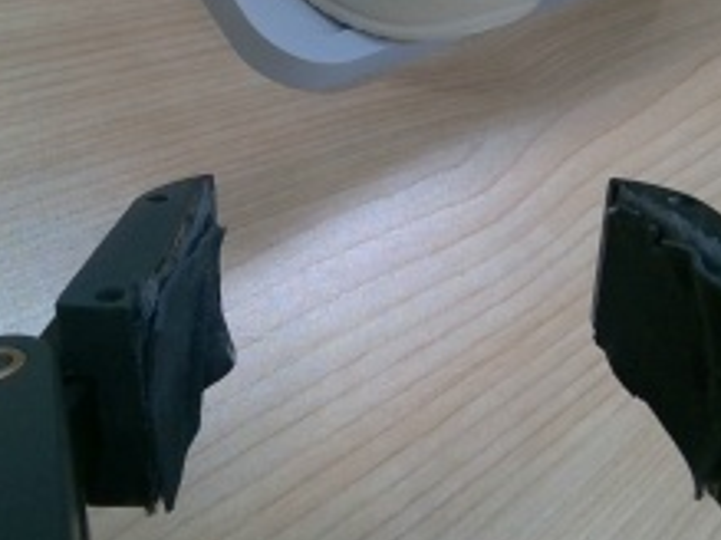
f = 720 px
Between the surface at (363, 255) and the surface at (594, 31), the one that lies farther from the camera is the surface at (594, 31).
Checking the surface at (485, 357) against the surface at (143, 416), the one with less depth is the surface at (143, 416).
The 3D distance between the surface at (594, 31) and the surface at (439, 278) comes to 12 centimetres.
